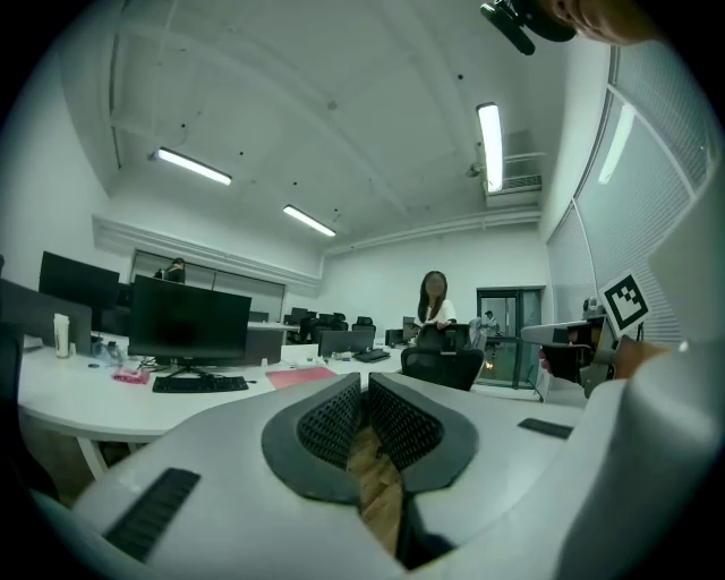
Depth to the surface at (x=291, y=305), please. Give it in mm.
4364

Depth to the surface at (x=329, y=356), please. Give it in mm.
1486

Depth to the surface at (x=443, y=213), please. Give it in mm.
3112

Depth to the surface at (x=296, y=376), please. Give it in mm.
954

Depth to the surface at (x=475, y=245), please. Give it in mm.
2818

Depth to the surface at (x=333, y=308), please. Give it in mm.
4489

